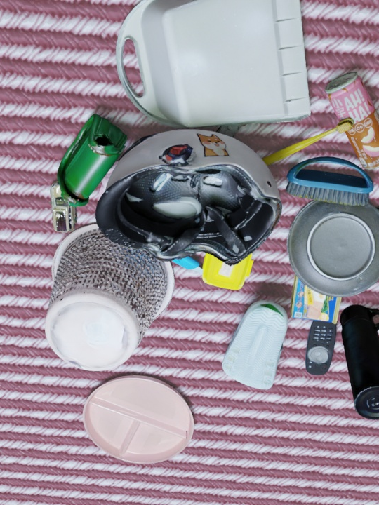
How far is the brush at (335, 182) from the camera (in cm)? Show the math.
Opposite edges: (287, 173), (373, 186)
True size across the line of sight ≈ 14.1 cm
Size in the image = √((373 − 287)² + (186 − 173)²) = 87 px
Focal length ≈ 640 px
Distance from the camera = focal length × true size ÷ size in the image = 640 × 14.1 ÷ 87 = 103.7 cm
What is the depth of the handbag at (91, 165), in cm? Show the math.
Opposite edges: (112, 123), (63, 197)
True size across the line of sight ≈ 14.1 cm
Size in the image = √((112 − 63)² + (197 − 123)²) = 89 px
Distance from the camera = focal length × true size ÷ size in the image = 640 × 14.1 ÷ 89 = 101.4 cm
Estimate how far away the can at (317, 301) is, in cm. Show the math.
Opposite edges: (292, 296), (340, 302)
True size across the line of sight ≈ 8.8 cm
Size in the image = √((340 − 292)² + (302 − 296)²) = 48 px
Distance from the camera = focal length × true size ÷ size in the image = 640 × 8.8 ÷ 48 = 117.3 cm
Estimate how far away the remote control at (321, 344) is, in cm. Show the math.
Opposite edges: (324, 321), (315, 375)
True size across the line of sight ≈ 10.3 cm
Size in the image = √((324 − 315)² + (375 − 321)²) = 55 px
Distance from the camera = focal length × true size ÷ size in the image = 640 × 10.3 ÷ 55 = 119.9 cm
